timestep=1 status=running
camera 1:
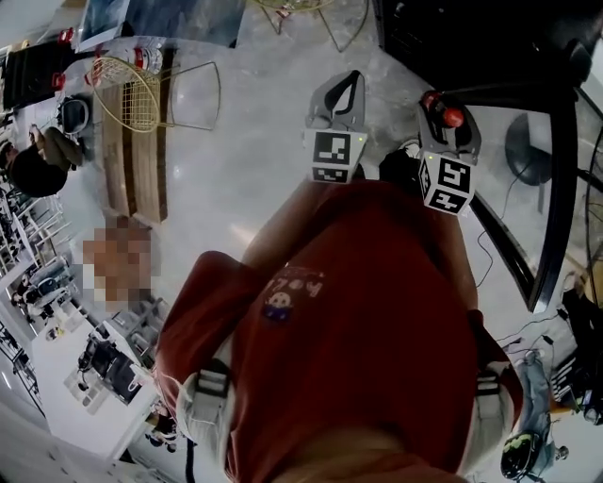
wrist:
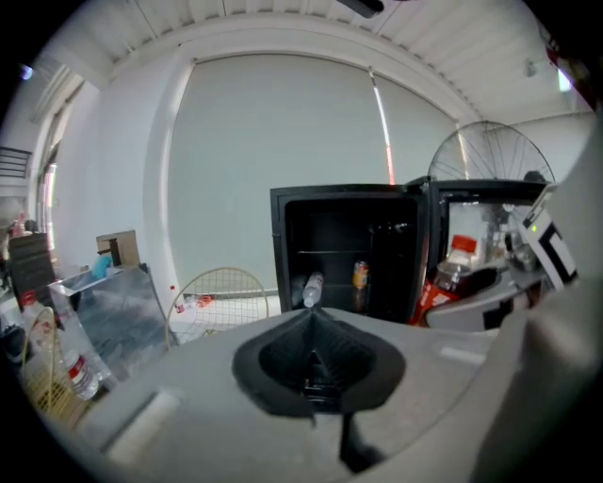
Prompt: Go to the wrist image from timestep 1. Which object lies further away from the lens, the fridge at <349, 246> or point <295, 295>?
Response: That's the fridge at <349, 246>.

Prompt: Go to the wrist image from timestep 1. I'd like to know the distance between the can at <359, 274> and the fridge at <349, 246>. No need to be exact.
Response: 13 cm or so.

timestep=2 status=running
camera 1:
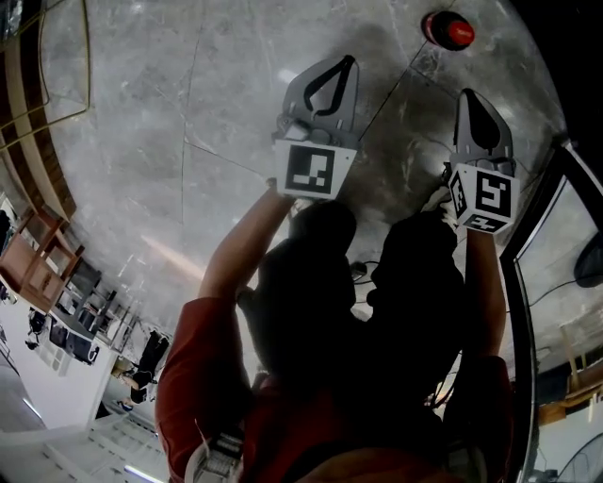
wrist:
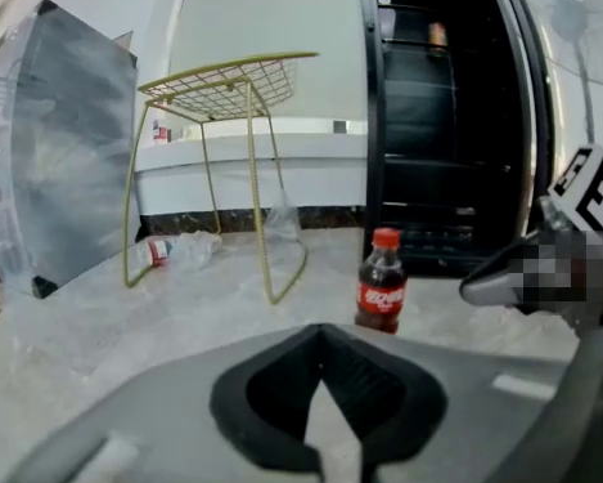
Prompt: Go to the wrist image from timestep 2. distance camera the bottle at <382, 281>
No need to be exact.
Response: 20 cm, roughly.

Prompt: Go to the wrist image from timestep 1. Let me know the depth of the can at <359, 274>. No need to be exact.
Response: About 57 cm from the camera.

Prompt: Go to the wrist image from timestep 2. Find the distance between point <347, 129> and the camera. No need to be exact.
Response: About 85 cm.

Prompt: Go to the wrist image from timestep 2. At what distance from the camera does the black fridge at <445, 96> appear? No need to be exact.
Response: The depth is 43 cm.

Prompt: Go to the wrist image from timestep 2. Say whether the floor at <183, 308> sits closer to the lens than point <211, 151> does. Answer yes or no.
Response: Yes.

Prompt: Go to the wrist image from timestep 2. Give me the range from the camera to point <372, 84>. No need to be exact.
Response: Somewhere near 29 cm.

